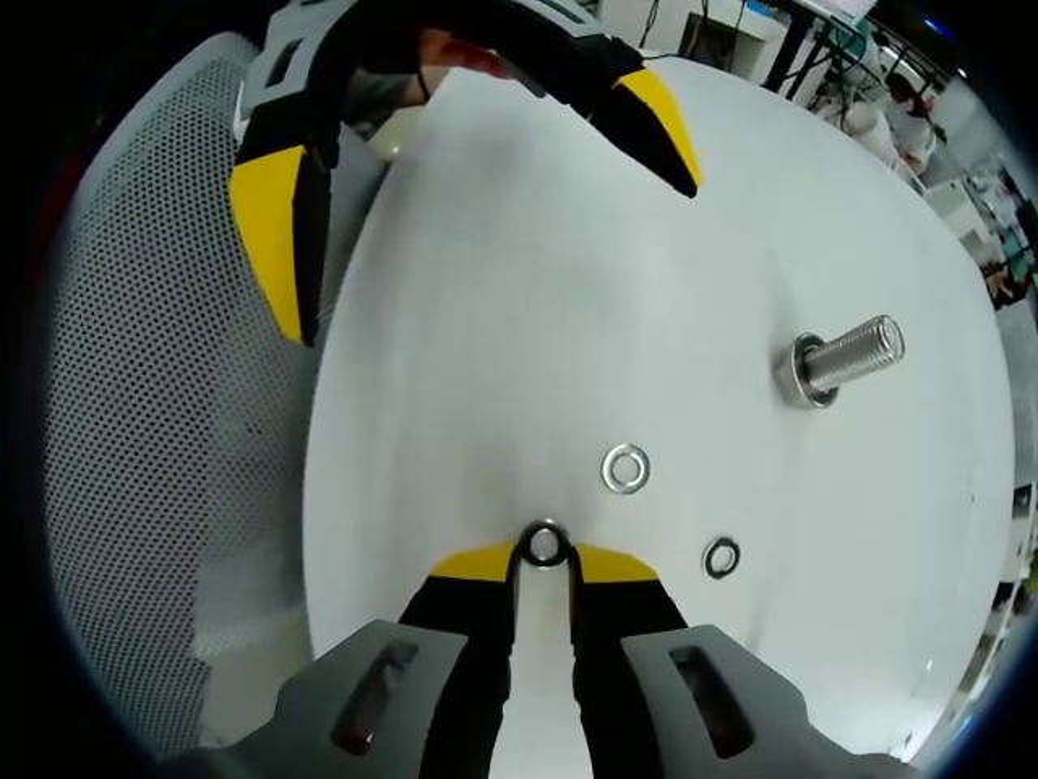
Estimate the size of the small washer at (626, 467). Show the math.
Physical size ~ 2.0 cm
Edges: (626, 443), (626, 494)
Size in pixels = 494 - 443 = 51 px
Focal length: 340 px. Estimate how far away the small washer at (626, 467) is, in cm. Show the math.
Distance = focal length * physical size / size in pixels = 340 * 2.0 / 51 = 13.3 cm
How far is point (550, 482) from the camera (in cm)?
13.0
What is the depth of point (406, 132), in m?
0.18
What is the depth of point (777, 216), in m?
0.16
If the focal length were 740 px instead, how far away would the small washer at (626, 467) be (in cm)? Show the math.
Distance = focal length * physical size / size in pixels = 740 * 2.0 / 51 = 29.0 cm
